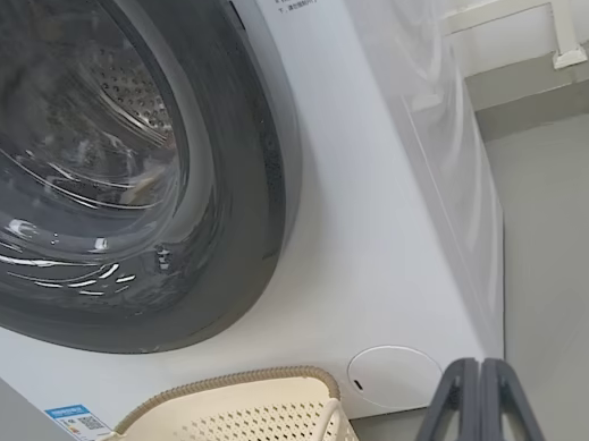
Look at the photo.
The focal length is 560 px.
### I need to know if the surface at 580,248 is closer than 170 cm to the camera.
yes

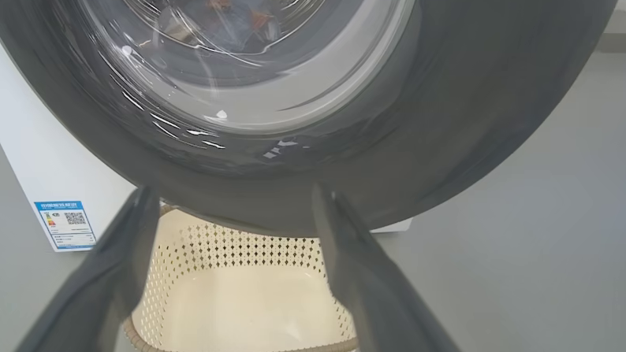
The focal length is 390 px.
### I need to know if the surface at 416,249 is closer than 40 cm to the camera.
no

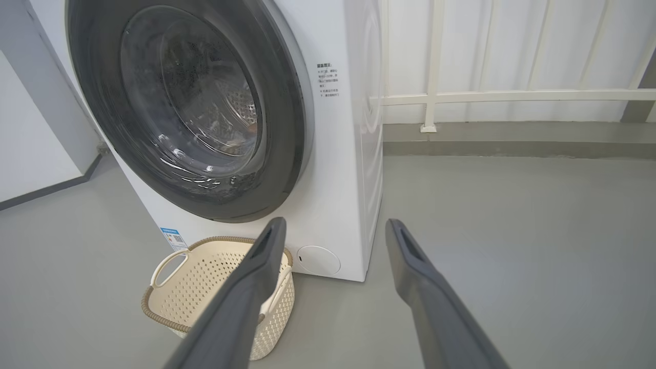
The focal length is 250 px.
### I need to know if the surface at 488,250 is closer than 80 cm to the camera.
yes

